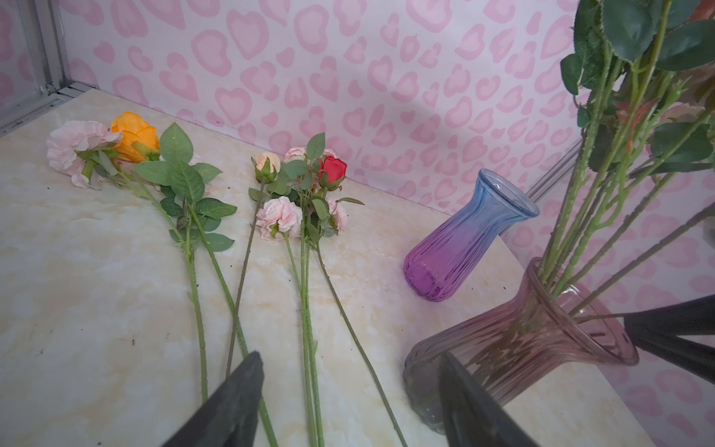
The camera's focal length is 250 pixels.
For alignment with the blue-and-purple vase, the direction of travel is right.
